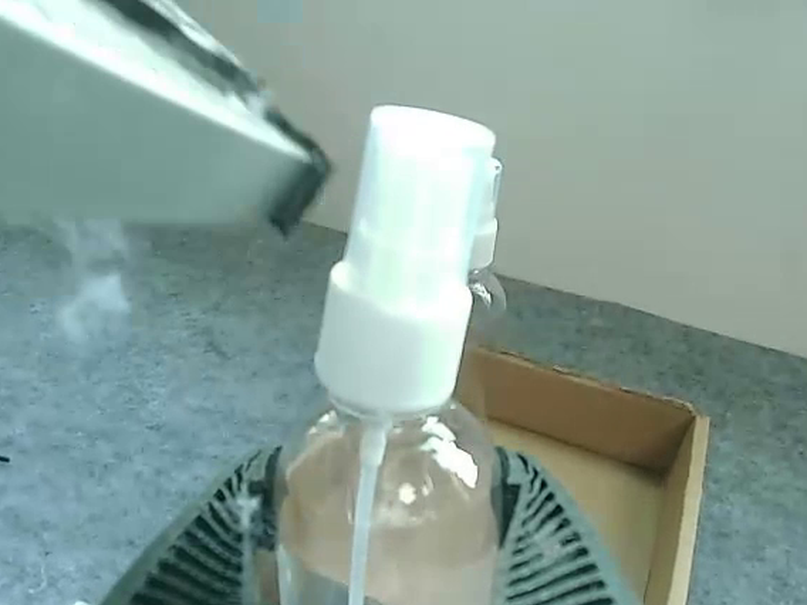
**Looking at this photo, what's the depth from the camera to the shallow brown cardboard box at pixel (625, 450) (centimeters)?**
~31.4 cm.

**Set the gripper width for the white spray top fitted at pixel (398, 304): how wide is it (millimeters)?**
~17 mm.

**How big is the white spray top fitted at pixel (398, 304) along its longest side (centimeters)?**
~4.2 cm.

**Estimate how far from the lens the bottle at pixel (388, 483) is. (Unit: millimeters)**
~97 mm.

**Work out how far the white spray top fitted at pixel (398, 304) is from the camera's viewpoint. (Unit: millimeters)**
~86 mm.

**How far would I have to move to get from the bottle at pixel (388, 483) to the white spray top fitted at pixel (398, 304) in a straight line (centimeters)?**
~2.9 cm.

